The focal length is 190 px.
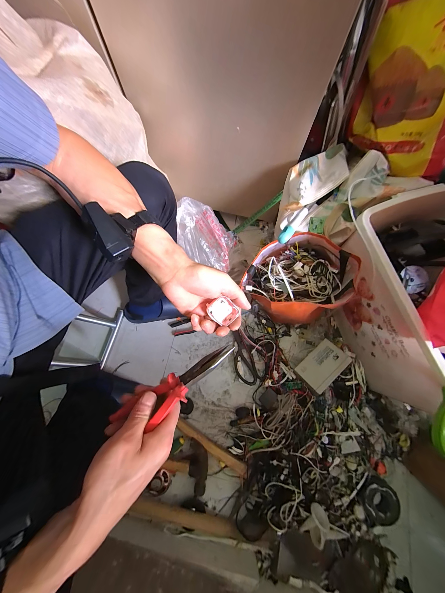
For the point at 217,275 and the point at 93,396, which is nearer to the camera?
the point at 217,275

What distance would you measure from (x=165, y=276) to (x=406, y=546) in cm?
98.4

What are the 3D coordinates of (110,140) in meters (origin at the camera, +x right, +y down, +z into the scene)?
(-0.225, -0.314, 0.378)

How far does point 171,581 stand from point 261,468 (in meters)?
0.280

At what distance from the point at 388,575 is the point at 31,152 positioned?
1.174m

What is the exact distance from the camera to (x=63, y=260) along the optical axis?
346 mm

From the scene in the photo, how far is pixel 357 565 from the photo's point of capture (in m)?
0.495

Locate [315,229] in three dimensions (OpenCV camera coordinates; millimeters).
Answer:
(264, -191, 534)

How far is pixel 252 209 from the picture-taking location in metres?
0.739

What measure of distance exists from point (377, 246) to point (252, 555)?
2.808ft

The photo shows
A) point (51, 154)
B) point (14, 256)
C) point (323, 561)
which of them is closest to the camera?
point (51, 154)

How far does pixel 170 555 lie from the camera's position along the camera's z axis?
448mm

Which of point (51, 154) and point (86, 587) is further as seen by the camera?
point (86, 587)

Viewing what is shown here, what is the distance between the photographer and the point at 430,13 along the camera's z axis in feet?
1.280

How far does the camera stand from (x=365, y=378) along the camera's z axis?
578 mm

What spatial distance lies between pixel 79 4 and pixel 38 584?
801 millimetres

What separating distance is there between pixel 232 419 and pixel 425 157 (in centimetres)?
87.5

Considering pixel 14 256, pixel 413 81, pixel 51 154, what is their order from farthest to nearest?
1. pixel 413 81
2. pixel 14 256
3. pixel 51 154

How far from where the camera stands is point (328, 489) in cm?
52.5

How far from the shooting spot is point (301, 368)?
0.592 meters

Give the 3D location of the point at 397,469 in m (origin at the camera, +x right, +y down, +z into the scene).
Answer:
(0.532, 0.525, 0.571)

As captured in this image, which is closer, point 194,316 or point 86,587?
point 194,316

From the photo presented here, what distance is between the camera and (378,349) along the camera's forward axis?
0.504 meters
